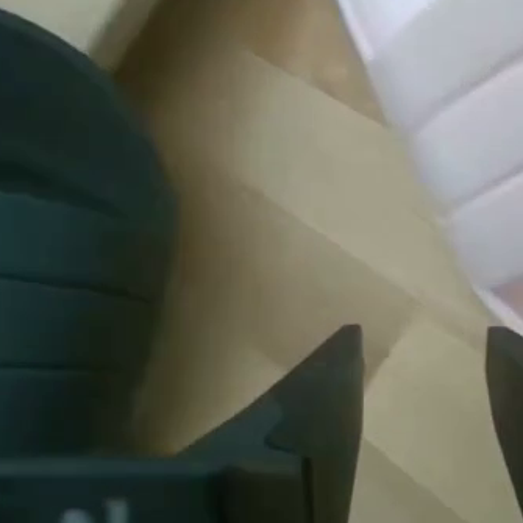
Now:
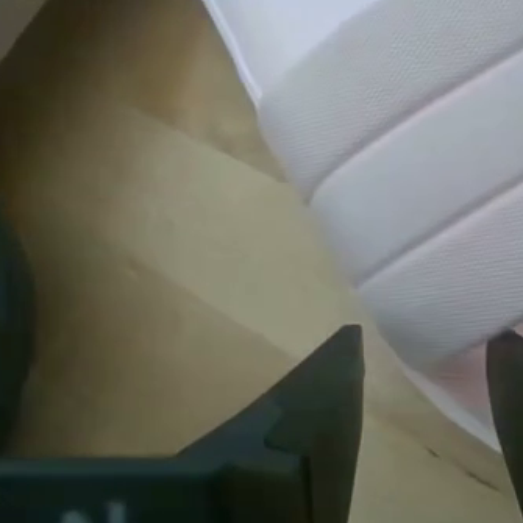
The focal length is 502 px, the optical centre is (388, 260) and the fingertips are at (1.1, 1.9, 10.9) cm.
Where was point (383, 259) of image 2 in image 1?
[470, 193]
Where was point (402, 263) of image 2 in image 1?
[486, 197]
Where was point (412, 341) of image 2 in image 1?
[486, 264]
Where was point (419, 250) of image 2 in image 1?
[496, 185]
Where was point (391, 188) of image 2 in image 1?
[476, 131]
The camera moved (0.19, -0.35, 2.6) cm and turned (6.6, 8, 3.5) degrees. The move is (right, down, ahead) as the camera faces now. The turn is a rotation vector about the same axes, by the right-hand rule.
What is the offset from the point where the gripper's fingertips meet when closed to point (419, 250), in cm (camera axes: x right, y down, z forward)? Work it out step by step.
In image 1: (496, 185)
Lens distortion: small, but the parallax is too slight for a reliable depth
Estimated depth ~ 10.1 cm
Right of the camera = (x - centre x) * depth / focal length = (419 - 388) * 10.1 / 502 = 0.6 cm
Down from the camera = (y - centre y) * depth / focal length = (250 - 260) * 10.1 / 502 = -0.2 cm
Offset = (right, down, depth) - fingertips = (0.6, -0.2, 10.1) - (1.1, 1.9, 10.9) = (-0.5, -2.1, -0.8) cm
Between the fingers? no
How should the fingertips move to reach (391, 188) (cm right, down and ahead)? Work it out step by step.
In image 1: (476, 131)
Lens distortion: small
With the camera's turn undone = (476, 131) rotated by (-6.6, -8, -3.5) degrees = (398, 190)
Parallax in x = 398 - 391 = 7 px, too small to triangulate
Estimated depth ~ 10.1 cm
Right of the camera = (x - centre x) * depth / focal length = (391 - 388) * 10.1 / 502 = 0.1 cm
Down from the camera = (y - centre y) * depth / focal length = (188 - 260) * 10.1 / 502 = -1.4 cm
Offset = (right, down, depth) - fingertips = (0.1, -1.4, 10.1) - (1.1, 1.9, 10.9) = (-1.0, -3.3, -0.8) cm
Between the fingers? no
